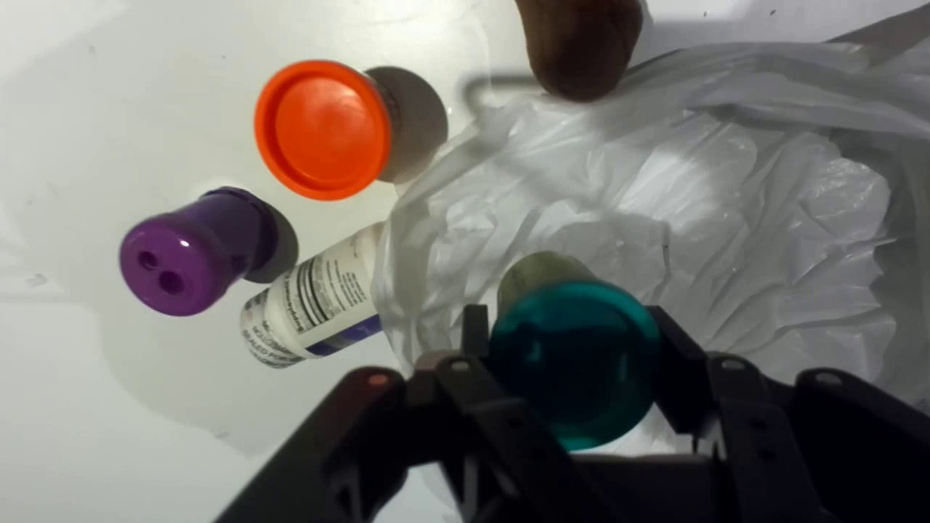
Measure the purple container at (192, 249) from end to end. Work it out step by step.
Actual size ≈ 7.1 cm
Endpoints: (129, 287), (272, 216)
Size in pixels = sqrt((272 - 129)^2 + (287 - 216)^2) = 160 px
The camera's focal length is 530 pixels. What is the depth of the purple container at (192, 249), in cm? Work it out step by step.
Distance = focal length * actual size / size in pixels = 530 * 7.1 / 160 = 23.5 cm
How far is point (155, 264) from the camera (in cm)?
22.7
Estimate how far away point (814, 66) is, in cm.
20.5
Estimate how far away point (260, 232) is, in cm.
26.1
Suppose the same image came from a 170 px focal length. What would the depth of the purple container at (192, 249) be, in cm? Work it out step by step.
Distance = focal length * actual size / size in pixels = 170 * 7.1 / 160 = 7.5 cm
